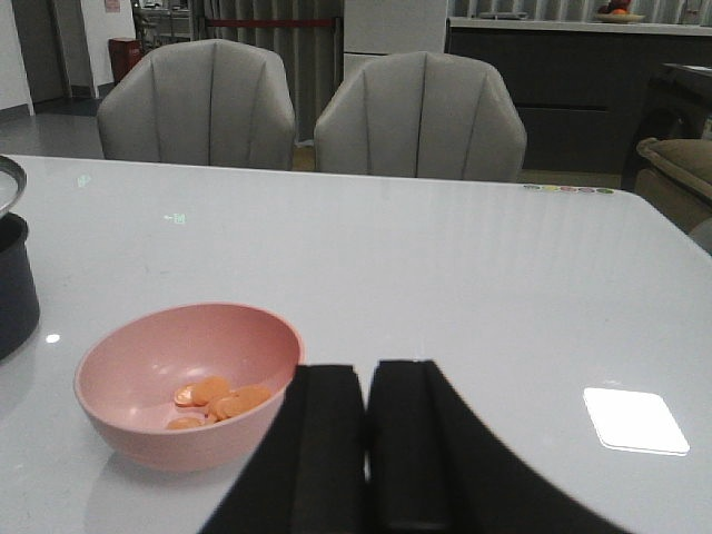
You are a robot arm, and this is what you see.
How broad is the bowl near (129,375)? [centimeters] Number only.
12.4
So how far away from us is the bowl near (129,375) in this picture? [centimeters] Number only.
36.4
